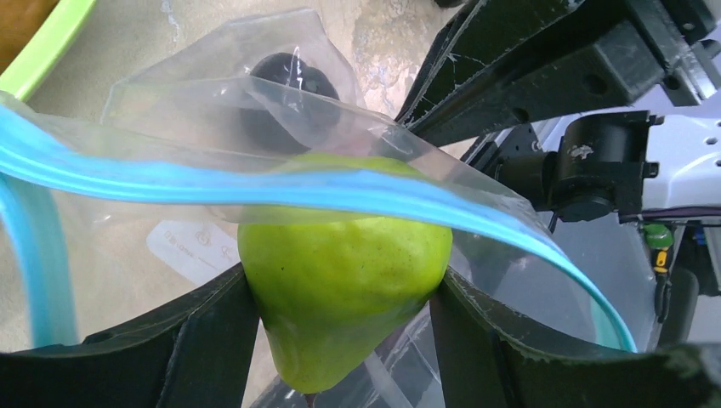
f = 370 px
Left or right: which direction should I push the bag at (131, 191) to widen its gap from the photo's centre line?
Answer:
Left
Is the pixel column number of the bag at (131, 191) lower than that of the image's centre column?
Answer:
Yes
